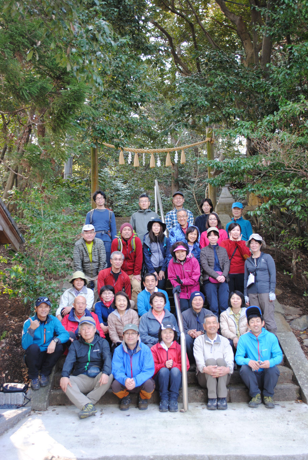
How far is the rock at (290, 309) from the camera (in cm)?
588.7
